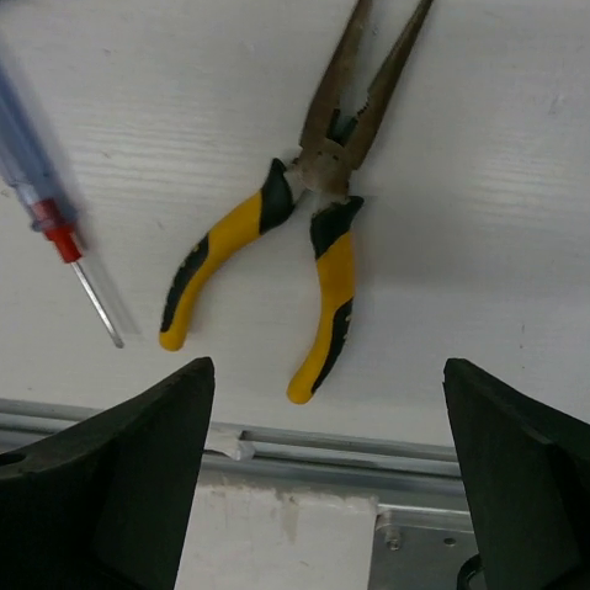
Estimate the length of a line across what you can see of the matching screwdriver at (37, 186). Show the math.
Real size ≈ 1.6 cm
Opposite edges: (17, 198), (57, 176)
Apparent size = sqrt((57 - 17)^2 + (198 - 176)^2) = 46 px
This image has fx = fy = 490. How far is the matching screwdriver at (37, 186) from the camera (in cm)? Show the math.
Distance = focal length * real size / apparent size = 490 * 1.6 / 46 = 17.0 cm
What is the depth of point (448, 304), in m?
0.199
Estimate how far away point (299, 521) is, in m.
0.262
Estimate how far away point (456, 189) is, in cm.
17.5
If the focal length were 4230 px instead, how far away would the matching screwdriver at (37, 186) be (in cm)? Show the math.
Distance = focal length * real size / apparent size = 4230 * 1.6 / 46 = 147.1 cm
